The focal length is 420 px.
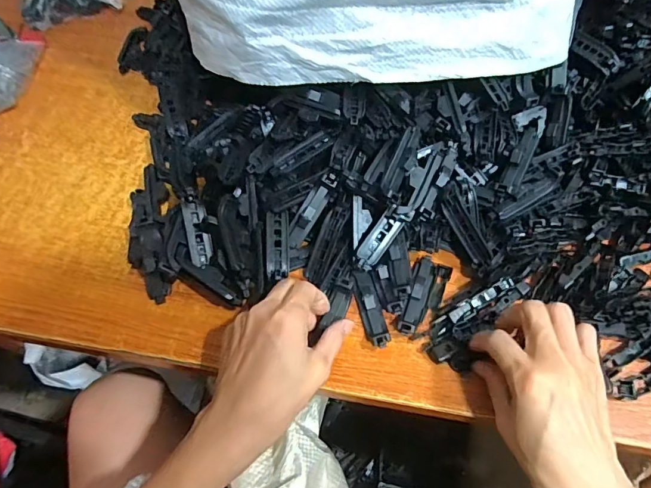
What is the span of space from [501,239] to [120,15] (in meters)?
0.565

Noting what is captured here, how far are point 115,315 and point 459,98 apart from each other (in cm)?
33.9

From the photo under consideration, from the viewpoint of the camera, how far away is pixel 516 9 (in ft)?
0.986

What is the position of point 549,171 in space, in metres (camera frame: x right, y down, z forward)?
(0.195, -0.062, 0.344)

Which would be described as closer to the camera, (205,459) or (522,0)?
(205,459)

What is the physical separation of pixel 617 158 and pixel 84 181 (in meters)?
0.510

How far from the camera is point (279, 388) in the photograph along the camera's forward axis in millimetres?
270

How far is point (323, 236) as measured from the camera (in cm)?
35.8

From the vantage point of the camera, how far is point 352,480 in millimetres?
662

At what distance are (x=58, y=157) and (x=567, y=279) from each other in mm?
499

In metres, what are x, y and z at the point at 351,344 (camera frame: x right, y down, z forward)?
(0.023, 0.080, 0.340)

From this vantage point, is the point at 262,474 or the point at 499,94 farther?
the point at 262,474

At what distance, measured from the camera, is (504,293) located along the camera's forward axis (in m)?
0.333

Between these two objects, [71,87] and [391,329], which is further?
[71,87]

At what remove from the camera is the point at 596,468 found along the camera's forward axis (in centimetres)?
22.7

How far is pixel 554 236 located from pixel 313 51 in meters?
0.250

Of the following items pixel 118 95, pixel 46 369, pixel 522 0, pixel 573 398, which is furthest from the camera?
pixel 46 369

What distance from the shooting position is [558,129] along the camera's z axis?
0.349 m

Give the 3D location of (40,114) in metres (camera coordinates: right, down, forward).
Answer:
(-0.307, -0.142, 0.508)

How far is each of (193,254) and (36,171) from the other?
0.698ft

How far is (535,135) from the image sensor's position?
1.133ft

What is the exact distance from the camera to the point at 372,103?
36.8 centimetres

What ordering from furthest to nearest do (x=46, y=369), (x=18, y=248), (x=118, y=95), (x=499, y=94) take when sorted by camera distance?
(x=46, y=369)
(x=118, y=95)
(x=18, y=248)
(x=499, y=94)
